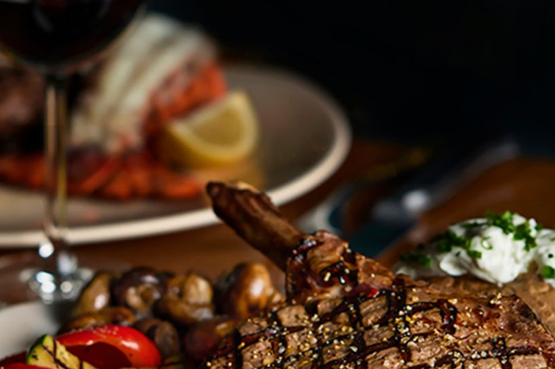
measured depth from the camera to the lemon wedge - 1.03 meters
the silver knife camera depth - 0.93 meters
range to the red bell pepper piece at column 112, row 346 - 0.72 meters
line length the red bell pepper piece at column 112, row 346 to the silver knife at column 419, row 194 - 0.26 meters
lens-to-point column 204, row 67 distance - 1.11 meters
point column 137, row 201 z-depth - 0.96 meters
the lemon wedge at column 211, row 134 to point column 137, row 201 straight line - 0.08 meters
